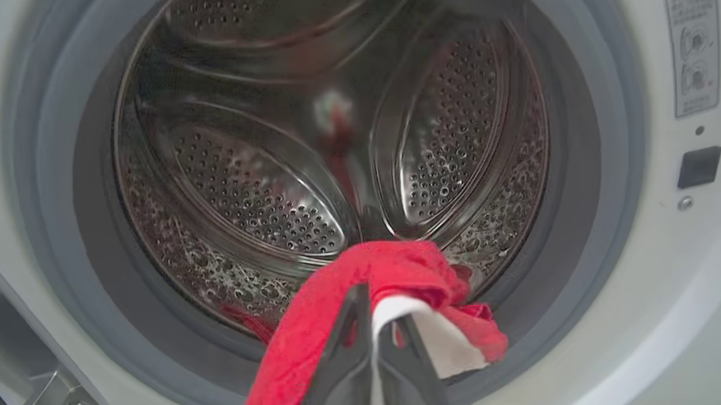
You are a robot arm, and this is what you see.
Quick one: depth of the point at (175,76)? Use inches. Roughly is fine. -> Estimated at 20 inches.
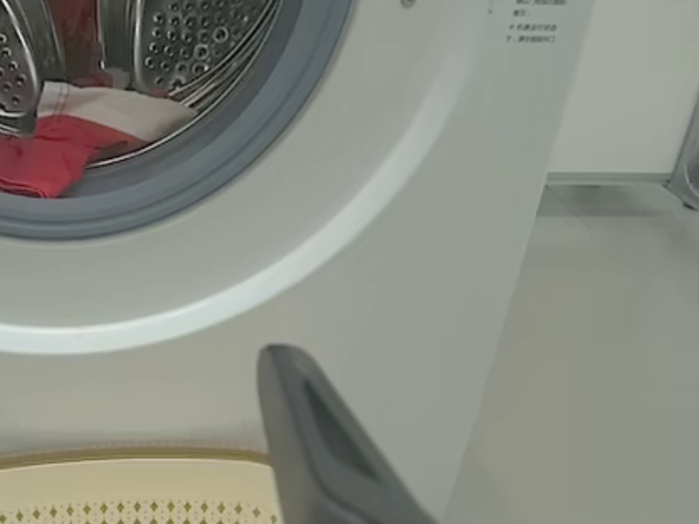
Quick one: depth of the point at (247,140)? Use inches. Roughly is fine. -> Estimated at 21 inches.
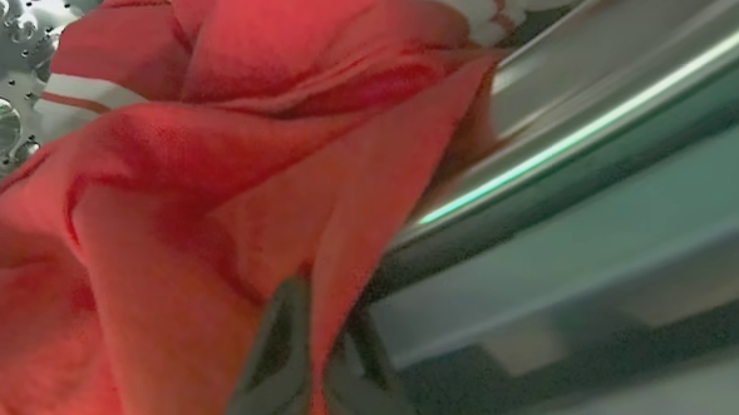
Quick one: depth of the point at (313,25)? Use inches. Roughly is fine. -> Estimated at 6 inches.
